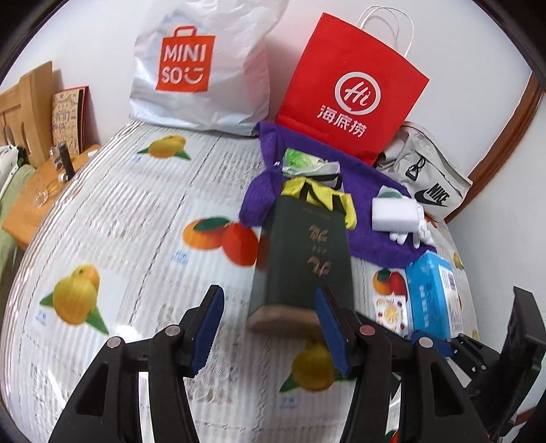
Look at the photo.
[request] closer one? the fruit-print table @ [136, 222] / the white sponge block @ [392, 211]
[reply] the fruit-print table
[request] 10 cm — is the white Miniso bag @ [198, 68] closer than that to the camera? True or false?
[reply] false
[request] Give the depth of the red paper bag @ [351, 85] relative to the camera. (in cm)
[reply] 27.1 cm
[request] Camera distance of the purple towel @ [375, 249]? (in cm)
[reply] 25.5 cm
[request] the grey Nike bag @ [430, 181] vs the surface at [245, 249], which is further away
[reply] the grey Nike bag @ [430, 181]
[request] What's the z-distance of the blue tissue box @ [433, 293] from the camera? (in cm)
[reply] 22.3 cm
